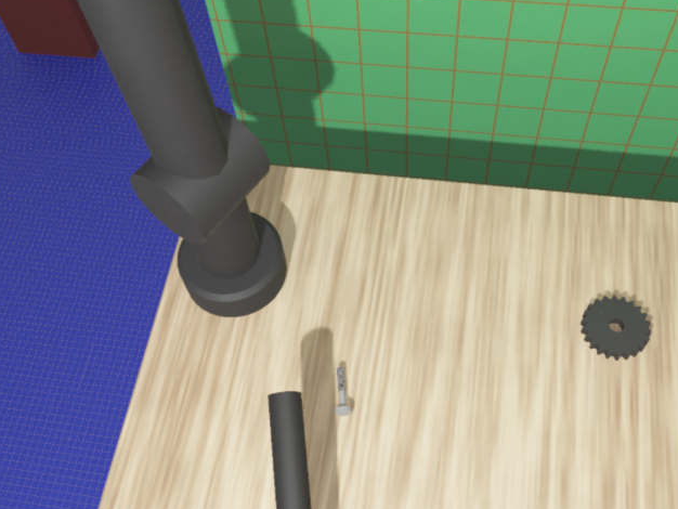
Which has the larger distance to the camera, the spot at pixel (x=15, y=383) or the gear at (x=613, y=339)?
the spot at pixel (x=15, y=383)

What's the camera's distance to the bolt at (x=341, y=391), in meters? Round it.
about 0.59 m

What's the camera's distance to the spot at pixel (x=296, y=469), in meters? Round it.
about 0.51 m

